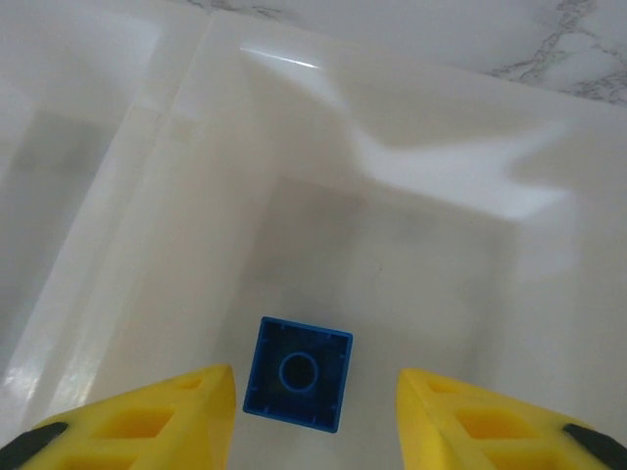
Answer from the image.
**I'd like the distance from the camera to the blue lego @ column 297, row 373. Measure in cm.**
13.0

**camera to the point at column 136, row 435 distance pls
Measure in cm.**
7.2

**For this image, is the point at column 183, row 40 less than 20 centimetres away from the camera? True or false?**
true

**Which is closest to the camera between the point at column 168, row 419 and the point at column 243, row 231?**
point at column 168, row 419

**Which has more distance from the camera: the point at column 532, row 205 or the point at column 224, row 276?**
point at column 224, row 276

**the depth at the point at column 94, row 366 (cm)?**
8.0

